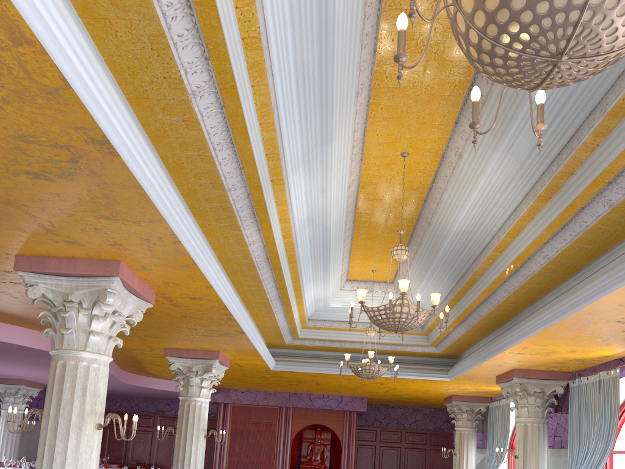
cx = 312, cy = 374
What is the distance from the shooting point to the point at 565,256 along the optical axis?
18.6ft

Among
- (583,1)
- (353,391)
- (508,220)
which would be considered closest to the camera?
(583,1)

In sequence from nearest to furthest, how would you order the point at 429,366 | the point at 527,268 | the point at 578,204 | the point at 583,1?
the point at 583,1
the point at 578,204
the point at 527,268
the point at 429,366

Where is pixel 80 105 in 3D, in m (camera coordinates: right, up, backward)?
(-1.20, 1.39, -2.70)

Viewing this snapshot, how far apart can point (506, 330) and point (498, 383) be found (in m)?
2.30

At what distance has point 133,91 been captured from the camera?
3.42 m

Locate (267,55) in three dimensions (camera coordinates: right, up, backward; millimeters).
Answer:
(-308, 2167, -3543)

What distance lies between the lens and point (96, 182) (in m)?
3.53

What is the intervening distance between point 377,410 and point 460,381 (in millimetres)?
7018

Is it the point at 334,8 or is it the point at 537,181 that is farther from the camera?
the point at 537,181

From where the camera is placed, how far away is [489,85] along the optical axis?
453cm

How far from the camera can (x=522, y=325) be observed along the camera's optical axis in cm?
715

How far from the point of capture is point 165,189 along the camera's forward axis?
12.3 ft

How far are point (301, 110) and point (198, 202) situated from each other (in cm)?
126

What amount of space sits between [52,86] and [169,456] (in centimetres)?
1696

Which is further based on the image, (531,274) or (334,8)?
(531,274)

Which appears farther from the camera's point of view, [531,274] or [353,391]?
[353,391]

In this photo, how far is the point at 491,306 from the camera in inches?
305

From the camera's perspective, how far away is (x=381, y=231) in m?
8.09

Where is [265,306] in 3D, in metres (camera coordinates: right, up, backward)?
(-0.76, 1.12, -8.52)

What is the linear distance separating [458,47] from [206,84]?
90.1 inches

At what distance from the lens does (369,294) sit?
1055cm

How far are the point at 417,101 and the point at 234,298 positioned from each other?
2985 millimetres
